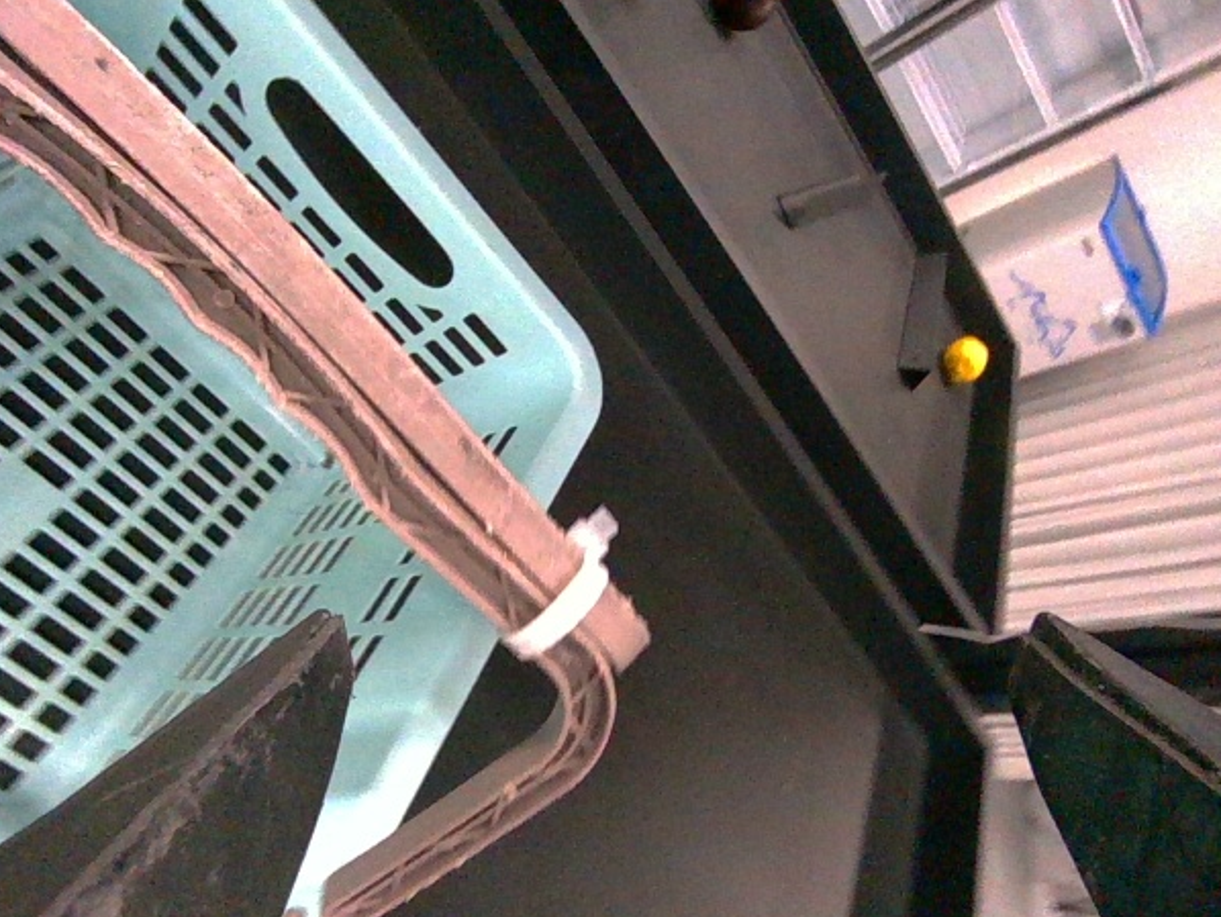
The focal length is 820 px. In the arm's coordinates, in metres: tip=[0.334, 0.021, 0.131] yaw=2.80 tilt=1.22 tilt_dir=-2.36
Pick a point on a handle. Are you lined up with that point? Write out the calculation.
Handle: at (462, 560)
Spot straight below the gripper: left of the picture
Gap right in the picture ≈ 0.025 m
Gap up in the picture ≈ 0.034 m
Picture right, in the arm's axes = (cos(yaw), sin(yaw)) = (cos(2.80), sin(2.80)) = (-0.942, 0.335)
Picture up, in the arm's axes = (-sin(yaw), cos(yaw)) = (-0.335, -0.942)
Move = gap right × picture right + gap up × picture up = 0.025 × (-0.942, 0.335) + 0.034 × (-0.335, -0.942) = (-0.035, -0.024) m
Goal = tip + move = (0.334, 0.021) + (-0.035, -0.024) = (0.299, -0.003) m
Length of the move = √((-0.035)² + (-0.024)²) = 0.042 m
Lined up (within 0.02 m)? 0.042 ≥ 0.02, so no
